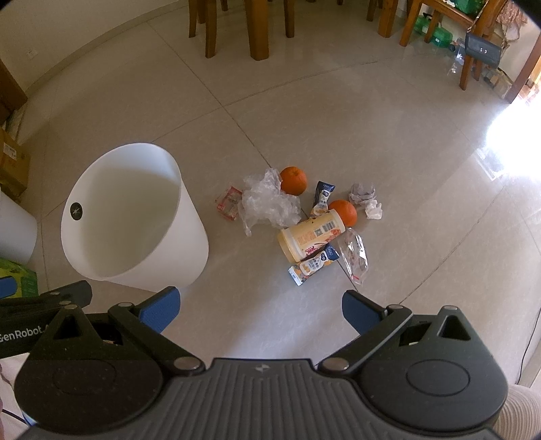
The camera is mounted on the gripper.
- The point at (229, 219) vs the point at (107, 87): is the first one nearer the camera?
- Yes.
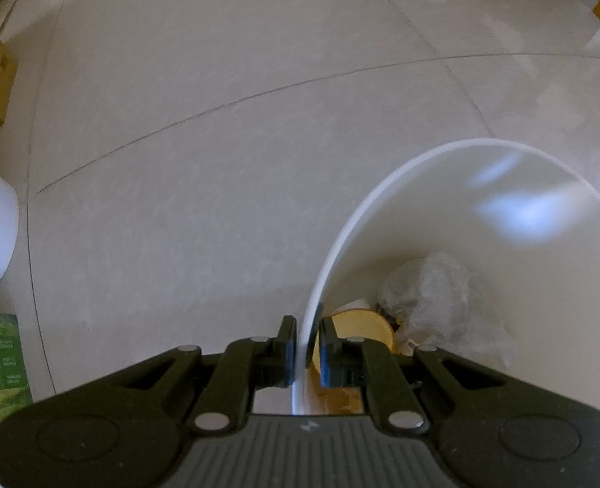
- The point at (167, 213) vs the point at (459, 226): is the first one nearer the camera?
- No.
